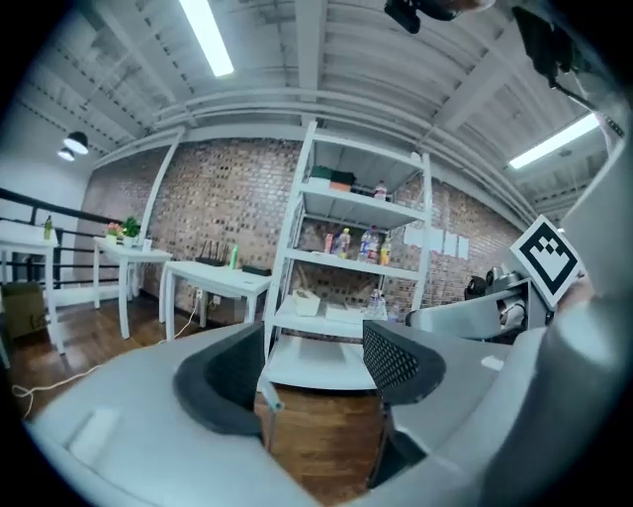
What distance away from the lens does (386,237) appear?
5.022ft

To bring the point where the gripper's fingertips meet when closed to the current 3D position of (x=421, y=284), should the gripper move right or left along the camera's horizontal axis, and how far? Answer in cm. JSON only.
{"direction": "right", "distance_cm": 70.8}

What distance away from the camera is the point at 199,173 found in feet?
4.925

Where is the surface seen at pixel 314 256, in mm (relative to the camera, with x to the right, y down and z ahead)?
(-22, 26, 873)

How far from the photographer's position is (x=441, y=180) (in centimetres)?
164.1

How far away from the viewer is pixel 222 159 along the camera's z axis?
4.994 ft

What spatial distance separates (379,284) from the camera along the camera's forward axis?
4.880 ft

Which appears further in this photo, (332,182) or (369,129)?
(369,129)

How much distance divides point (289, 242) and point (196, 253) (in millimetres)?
1131

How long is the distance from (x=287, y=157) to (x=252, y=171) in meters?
0.434

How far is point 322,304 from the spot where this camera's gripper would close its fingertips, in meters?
1.260

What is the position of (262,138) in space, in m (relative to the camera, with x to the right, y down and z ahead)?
(-0.698, -1.451, 1.557)

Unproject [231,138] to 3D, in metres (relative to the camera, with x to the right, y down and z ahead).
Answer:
(-1.146, -1.530, 1.542)

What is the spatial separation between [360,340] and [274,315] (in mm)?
1110

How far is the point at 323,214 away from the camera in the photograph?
4.726 ft

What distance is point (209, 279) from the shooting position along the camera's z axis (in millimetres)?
873

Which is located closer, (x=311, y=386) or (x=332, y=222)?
(x=311, y=386)

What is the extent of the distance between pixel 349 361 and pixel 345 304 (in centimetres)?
56.2

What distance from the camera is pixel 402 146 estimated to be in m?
1.641

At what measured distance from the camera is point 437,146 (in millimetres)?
1281

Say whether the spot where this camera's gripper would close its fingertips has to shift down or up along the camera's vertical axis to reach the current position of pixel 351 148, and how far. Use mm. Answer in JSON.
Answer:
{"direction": "up", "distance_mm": 836}

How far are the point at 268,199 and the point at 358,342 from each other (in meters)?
1.843

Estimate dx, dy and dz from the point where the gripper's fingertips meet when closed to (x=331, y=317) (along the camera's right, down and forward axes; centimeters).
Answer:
(8.8, 39.0, 85.7)

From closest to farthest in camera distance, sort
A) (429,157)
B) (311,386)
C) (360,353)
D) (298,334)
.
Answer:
(311,386), (360,353), (298,334), (429,157)

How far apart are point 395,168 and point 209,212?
6.481 feet

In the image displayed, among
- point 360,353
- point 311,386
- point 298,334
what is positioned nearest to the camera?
point 311,386

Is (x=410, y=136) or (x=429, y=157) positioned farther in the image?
(x=429, y=157)
